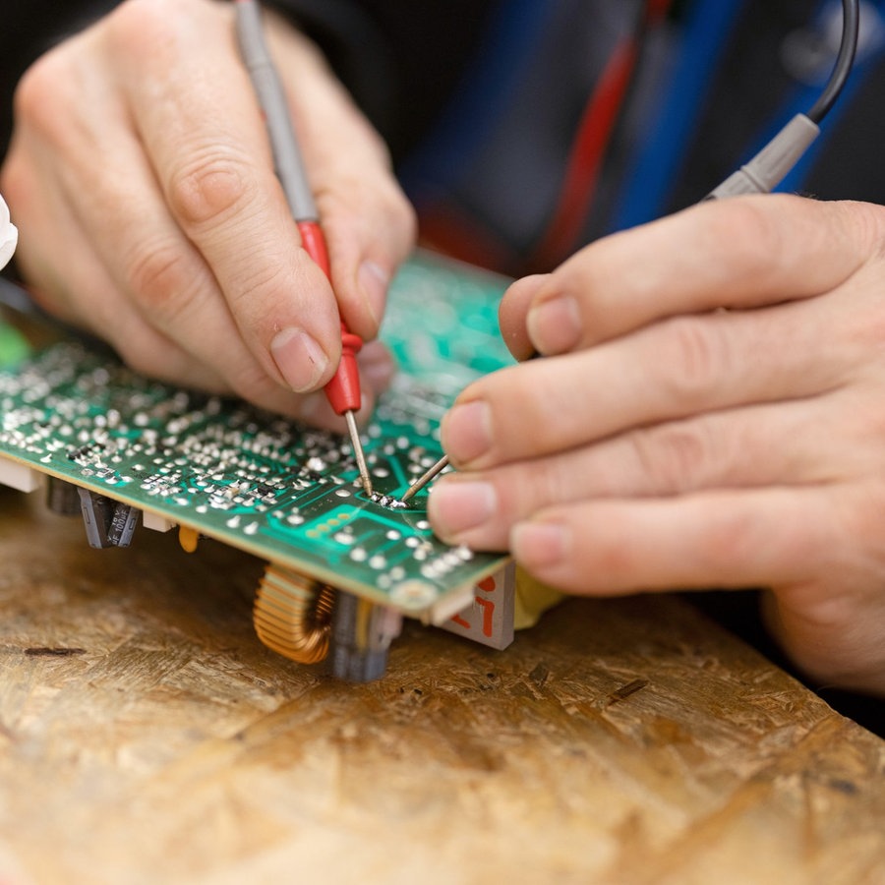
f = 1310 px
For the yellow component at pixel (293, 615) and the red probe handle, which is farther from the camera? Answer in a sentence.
Comparing how far the yellow component at pixel (293, 615) and the red probe handle are from the camera, the farther is the red probe handle.
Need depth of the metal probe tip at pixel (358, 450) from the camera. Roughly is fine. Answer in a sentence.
By my estimate, the metal probe tip at pixel (358, 450) is 0.27 metres from the camera.
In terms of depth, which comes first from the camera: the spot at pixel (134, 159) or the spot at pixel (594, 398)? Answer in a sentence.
Out of the spot at pixel (134, 159) and the spot at pixel (594, 398), closest to the camera is the spot at pixel (594, 398).
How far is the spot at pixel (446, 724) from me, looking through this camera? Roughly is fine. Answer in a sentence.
In camera coordinates, the spot at pixel (446, 724) has a depth of 0.24 metres.
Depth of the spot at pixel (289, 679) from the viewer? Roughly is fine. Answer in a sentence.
The range from the camera to the spot at pixel (289, 679) is 0.25 metres.
